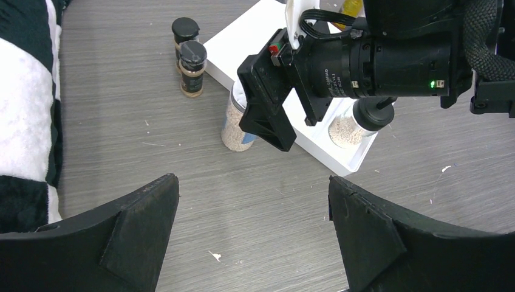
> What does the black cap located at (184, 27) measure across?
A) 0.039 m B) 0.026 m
A) 0.039 m
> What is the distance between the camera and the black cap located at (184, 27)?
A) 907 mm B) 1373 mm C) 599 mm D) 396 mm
D) 396 mm
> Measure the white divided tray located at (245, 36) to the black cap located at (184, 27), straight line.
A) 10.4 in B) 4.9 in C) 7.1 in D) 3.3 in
C) 7.1 in
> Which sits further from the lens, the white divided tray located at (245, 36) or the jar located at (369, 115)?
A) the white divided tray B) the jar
A) the white divided tray
